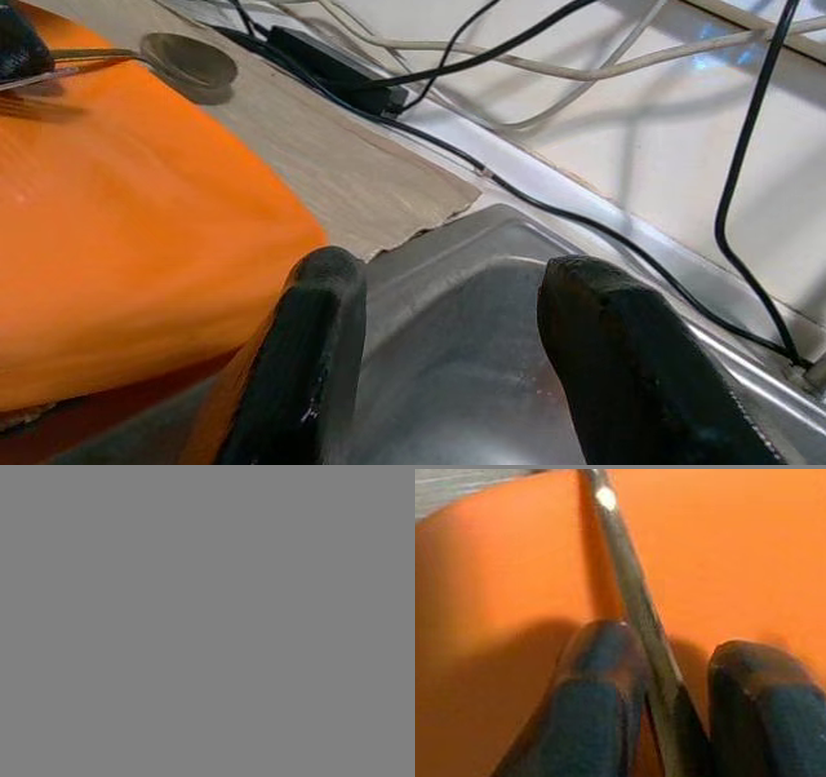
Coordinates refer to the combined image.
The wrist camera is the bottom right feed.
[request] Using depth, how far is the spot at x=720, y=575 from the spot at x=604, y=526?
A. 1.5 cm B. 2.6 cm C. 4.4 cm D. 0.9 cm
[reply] B
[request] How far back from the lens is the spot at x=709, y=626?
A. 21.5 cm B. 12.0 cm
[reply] B
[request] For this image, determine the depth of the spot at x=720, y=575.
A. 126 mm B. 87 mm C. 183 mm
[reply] A
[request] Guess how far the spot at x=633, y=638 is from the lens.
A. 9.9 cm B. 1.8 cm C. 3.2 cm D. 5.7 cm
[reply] A
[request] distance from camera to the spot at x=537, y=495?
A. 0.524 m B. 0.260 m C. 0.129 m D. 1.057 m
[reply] C
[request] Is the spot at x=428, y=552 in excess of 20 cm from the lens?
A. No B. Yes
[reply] A
